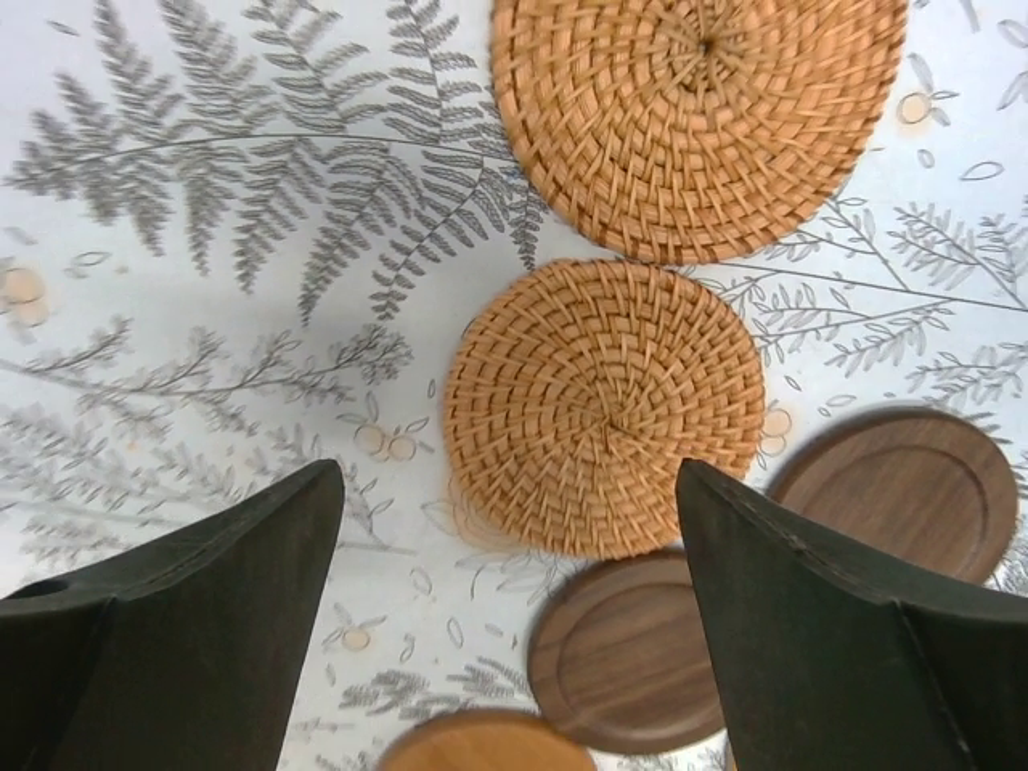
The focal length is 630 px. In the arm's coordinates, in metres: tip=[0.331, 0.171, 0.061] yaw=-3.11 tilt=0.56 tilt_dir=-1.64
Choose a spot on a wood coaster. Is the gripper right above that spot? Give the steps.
Wood coaster: pixel (619, 662)
Going straight down, the gripper lands at: (502, 412)
Error right in the image ≈ 0.041 m
Error up in the image ≈ -0.096 m
Image right, in the arm's axes = (cos(yaw), sin(yaw)) = (cos(-3.11), sin(-3.11)) = (-1.000, -0.032)
Image up, in the arm's axes = (-sin(yaw), cos(yaw)) = (0.032, -1.000)
Move = error right × image right + error up × image up = 0.041 × (-1.000, -0.032) + (-0.096) × (0.032, -1.000) = (-0.044, 0.095) m
Target = tip + move = (0.331, 0.171) + (-0.044, 0.095) = (0.287, 0.266) m
Length of the move = √((-0.044)² + 0.095²) = 0.105 m
Lined up (within 0.02 m)? 0.105 ≥ 0.02, so no
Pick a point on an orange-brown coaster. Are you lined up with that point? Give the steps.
Orange-brown coaster: pixel (490, 739)
Going straight down, the gripper lands at: (502, 412)
Error right in the image ≈ -0.005 m
Error up in the image ≈ -0.131 m
Image right, in the arm's axes = (cos(yaw), sin(yaw)) = (cos(-3.11), sin(-3.11)) = (-1.000, -0.032)
Image up, in the arm's axes = (-sin(yaw), cos(yaw)) = (0.032, -1.000)
Move = error right × image right + error up × image up = -0.005 × (-1.000, -0.032) + (-0.131) × (0.032, -1.000) = (0.001, 0.131) m
Target = tip + move = (0.331, 0.171) + (0.001, 0.131) = (0.332, 0.302) m
Length of the move = √(0.001² + 0.131²) = 0.131 m
Lined up (within 0.02 m)? 0.131 ≥ 0.02, so no
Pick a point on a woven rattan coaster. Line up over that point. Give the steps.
Woven rattan coaster: pixel (686, 129)
Going straight down, the gripper lands at: (502, 412)
Error right in the image ≈ 0.050 m
Error up in the image ≈ 0.079 m
Image right, in the arm's axes = (cos(yaw), sin(yaw)) = (cos(-3.11), sin(-3.11)) = (-1.000, -0.032)
Image up, in the arm's axes = (-sin(yaw), cos(yaw)) = (0.032, -1.000)
Move = error right × image right + error up × image up = 0.050 × (-1.000, -0.032) + 0.079 × (0.032, -1.000) = (-0.047, -0.081) m
Target = tip + move = (0.331, 0.171) + (-0.047, -0.081) = (0.284, 0.090) m
Length of the move = √((-0.047)² + (-0.081)²) = 0.094 m
Lined up before moving (within 0.02 m)? 0.094 ≥ 0.02, so no
